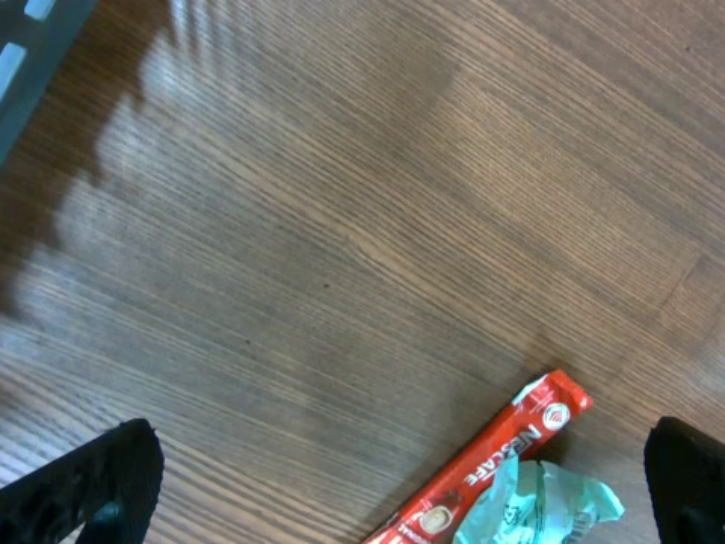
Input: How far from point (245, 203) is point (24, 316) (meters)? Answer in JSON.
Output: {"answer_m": 0.110}
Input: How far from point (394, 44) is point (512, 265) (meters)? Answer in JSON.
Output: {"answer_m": 0.118}
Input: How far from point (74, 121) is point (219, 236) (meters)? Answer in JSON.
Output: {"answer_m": 0.075}
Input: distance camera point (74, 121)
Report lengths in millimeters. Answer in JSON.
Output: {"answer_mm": 218}
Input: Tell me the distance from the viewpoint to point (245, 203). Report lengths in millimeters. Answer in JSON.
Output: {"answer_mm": 228}
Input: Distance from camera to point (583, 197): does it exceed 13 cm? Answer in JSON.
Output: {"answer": true}
